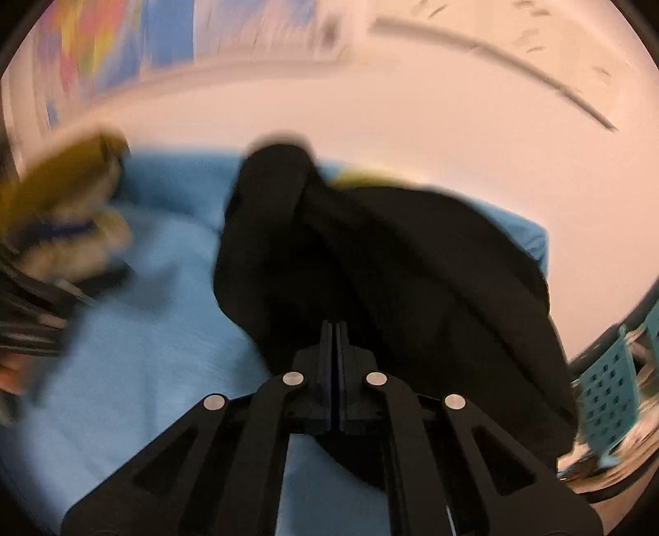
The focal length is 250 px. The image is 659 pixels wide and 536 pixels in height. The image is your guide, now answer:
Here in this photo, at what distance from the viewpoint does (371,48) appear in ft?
0.491

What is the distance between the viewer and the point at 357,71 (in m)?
0.168

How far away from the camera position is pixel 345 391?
0.076 meters

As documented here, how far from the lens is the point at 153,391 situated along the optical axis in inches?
4.52

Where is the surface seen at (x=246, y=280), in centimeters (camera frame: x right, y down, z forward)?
(-5.4, 0.9, 15.3)

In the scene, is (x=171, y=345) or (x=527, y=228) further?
(x=527, y=228)

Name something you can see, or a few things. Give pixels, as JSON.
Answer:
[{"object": "black garment", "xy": [391, 264]}]

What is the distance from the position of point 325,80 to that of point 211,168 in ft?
0.493

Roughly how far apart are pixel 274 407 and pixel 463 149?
0.775ft

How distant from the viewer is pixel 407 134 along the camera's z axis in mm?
198

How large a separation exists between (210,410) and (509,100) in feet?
0.900

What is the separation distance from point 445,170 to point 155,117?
0.350 meters

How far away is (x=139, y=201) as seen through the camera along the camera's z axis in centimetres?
28.7

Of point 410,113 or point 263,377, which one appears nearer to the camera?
point 263,377

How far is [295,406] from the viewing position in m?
0.070

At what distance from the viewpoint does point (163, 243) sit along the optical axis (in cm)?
19.6

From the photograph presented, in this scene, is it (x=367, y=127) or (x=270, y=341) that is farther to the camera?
(x=367, y=127)

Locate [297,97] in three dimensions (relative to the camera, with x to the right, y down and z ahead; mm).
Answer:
(-32, -155, 197)
